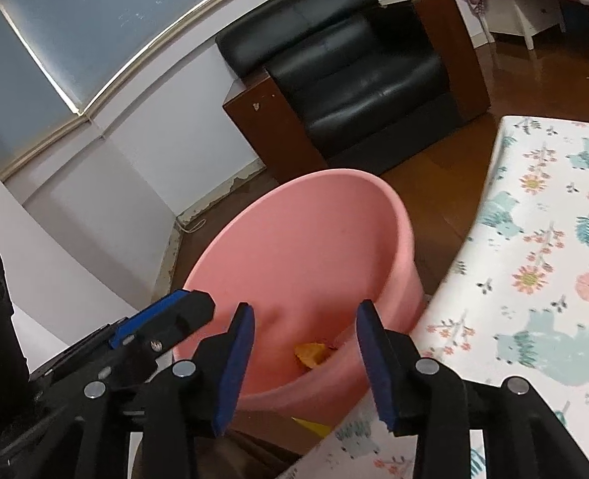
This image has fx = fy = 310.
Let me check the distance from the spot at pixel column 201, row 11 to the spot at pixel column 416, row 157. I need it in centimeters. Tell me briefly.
About 124.2 centimetres.
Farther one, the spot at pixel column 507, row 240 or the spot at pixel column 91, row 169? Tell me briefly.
The spot at pixel column 91, row 169, by depth.
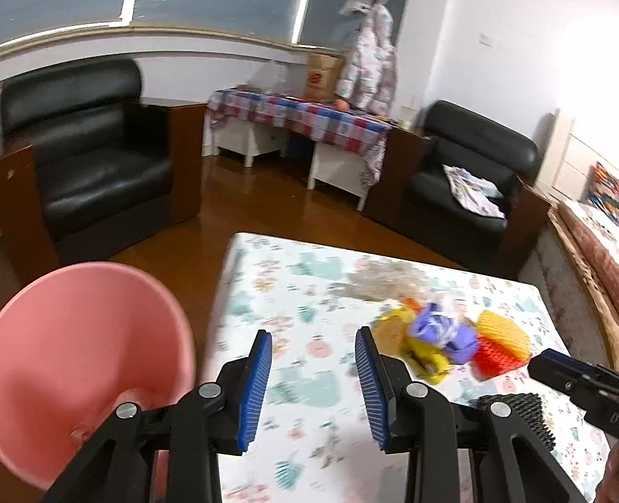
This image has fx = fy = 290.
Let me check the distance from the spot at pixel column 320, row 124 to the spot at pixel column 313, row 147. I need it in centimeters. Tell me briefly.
About 62.1 centimetres.
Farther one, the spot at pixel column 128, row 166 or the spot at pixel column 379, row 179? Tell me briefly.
The spot at pixel column 379, row 179, by depth.
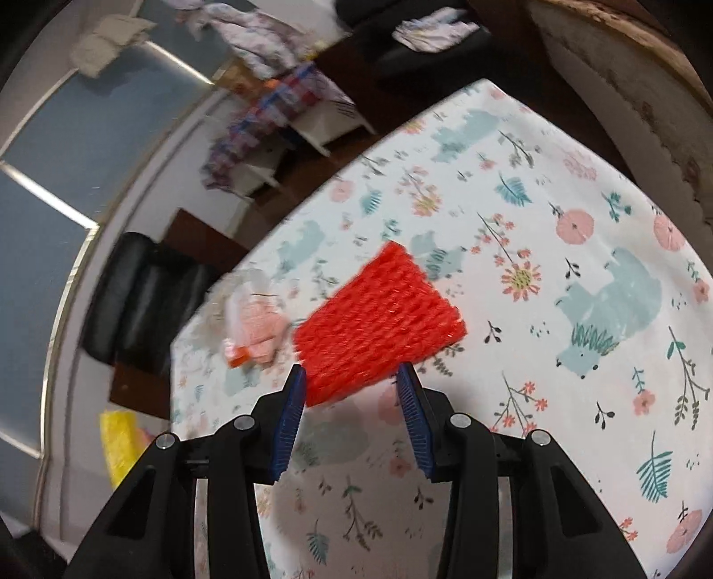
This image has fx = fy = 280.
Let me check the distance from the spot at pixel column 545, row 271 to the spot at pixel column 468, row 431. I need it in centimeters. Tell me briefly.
About 8.6 centimetres.
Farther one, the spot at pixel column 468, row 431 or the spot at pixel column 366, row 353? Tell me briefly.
The spot at pixel column 366, row 353, by depth.
